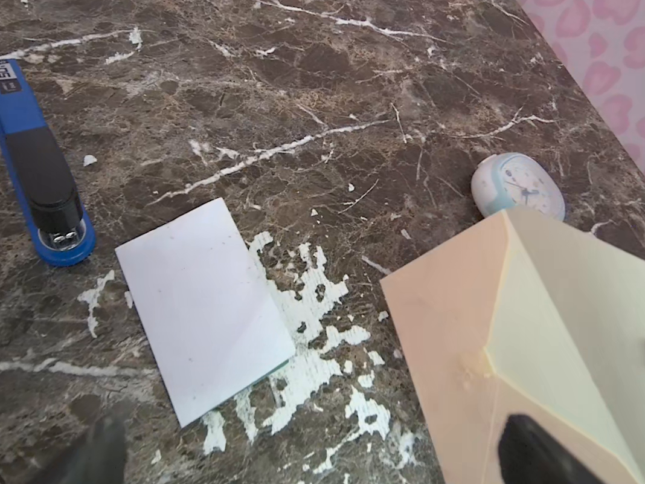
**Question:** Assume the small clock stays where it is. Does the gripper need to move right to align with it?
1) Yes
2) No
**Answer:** 1

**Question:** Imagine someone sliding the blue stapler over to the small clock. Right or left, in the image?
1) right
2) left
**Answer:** 1

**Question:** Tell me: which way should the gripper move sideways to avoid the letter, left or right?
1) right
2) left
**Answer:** 1

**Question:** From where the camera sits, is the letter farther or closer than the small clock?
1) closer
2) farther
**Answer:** 1

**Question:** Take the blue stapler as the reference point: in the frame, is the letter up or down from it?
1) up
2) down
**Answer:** 2

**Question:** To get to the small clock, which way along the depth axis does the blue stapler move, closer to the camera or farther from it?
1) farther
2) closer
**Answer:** 1

